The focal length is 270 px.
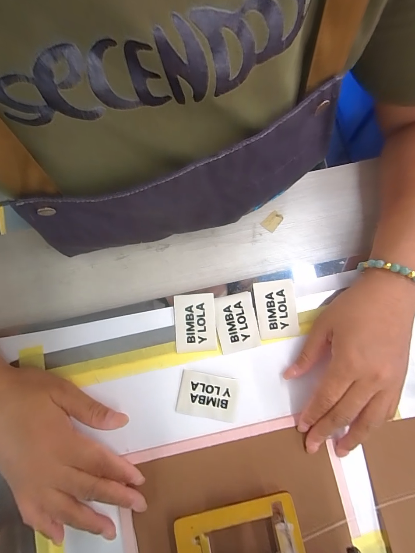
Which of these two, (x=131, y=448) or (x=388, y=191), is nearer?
(x=131, y=448)

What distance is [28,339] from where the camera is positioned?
0.269 m

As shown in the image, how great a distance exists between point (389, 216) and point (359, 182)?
8.4cm

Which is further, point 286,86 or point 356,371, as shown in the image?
point 356,371

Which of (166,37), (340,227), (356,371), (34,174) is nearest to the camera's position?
(166,37)

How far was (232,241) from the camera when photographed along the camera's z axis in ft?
1.032

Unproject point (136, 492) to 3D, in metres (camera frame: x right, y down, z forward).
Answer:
(-0.065, 0.198, 0.232)

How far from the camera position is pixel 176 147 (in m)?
0.198

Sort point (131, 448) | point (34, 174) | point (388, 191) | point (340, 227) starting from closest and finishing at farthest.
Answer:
point (34, 174), point (131, 448), point (388, 191), point (340, 227)

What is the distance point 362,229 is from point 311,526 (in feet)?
1.027

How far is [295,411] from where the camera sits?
251 mm

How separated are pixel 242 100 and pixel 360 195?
219mm

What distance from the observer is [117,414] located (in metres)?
0.230

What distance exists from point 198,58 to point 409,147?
0.248m

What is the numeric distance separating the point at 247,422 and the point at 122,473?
4.76 inches

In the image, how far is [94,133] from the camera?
7.13 inches

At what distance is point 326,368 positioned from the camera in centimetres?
23.4

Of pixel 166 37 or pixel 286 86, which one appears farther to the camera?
pixel 286 86

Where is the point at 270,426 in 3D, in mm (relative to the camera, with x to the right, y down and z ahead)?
(62, 148, 252)

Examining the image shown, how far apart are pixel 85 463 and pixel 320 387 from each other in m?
0.211

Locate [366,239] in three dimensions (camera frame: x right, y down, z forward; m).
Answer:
(0.184, -0.041, 0.311)

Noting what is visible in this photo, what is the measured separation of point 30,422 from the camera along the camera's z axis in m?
0.212

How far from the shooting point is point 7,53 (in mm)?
148
